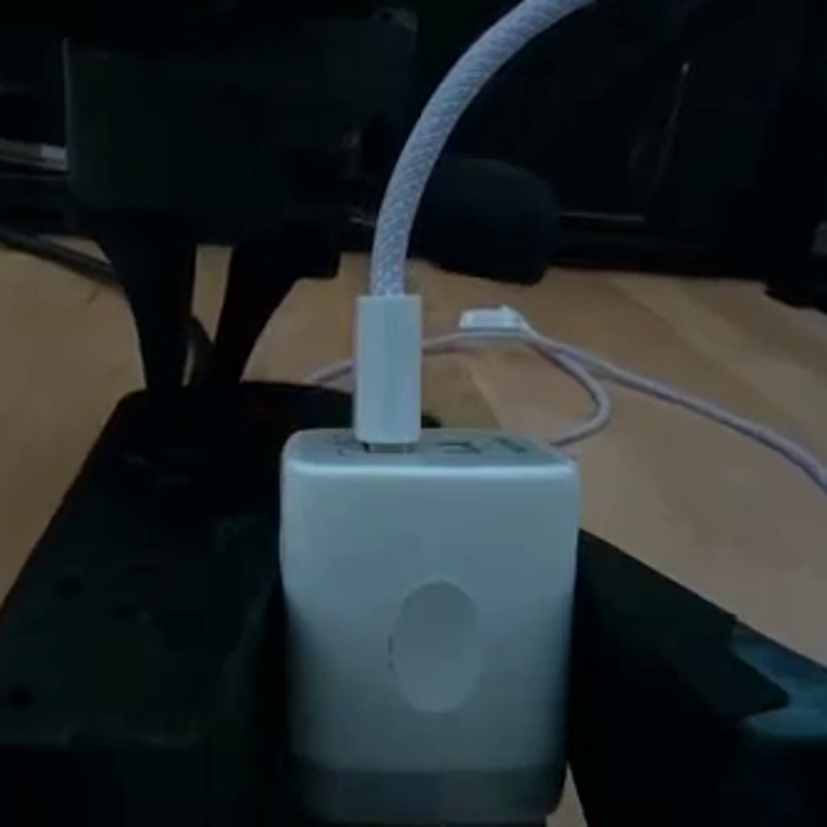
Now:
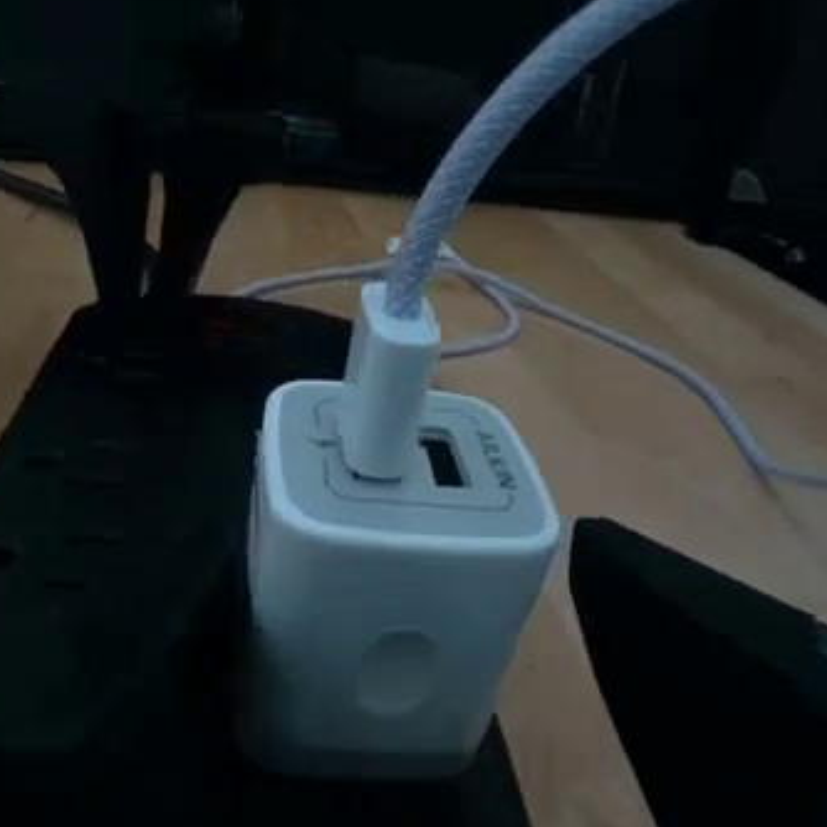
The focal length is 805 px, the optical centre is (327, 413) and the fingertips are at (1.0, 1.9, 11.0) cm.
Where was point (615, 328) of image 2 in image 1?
[703, 398]
